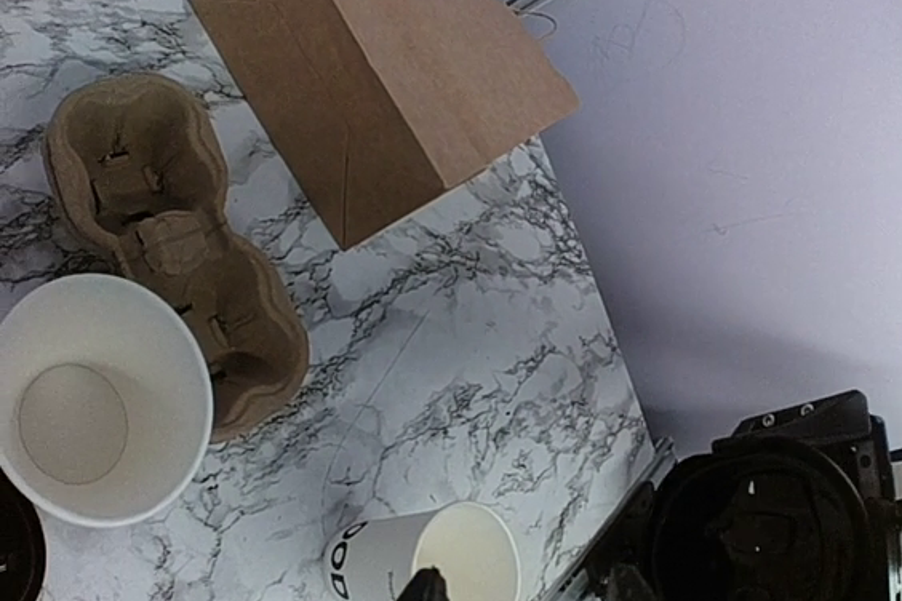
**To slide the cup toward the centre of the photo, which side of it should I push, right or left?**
left

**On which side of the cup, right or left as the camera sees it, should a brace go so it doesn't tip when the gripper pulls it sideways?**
right

